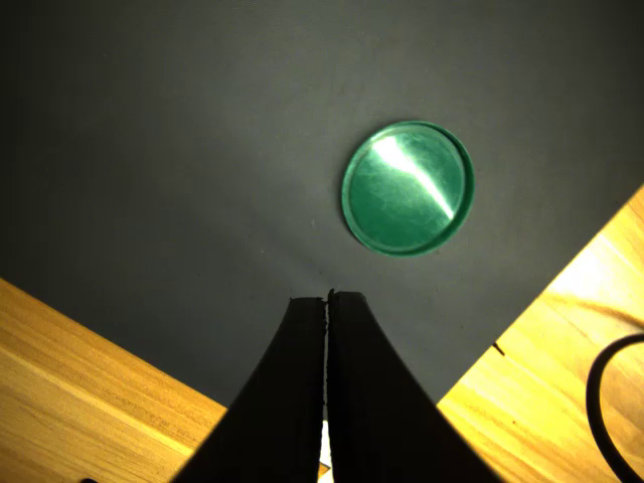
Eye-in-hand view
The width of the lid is 8 cm.
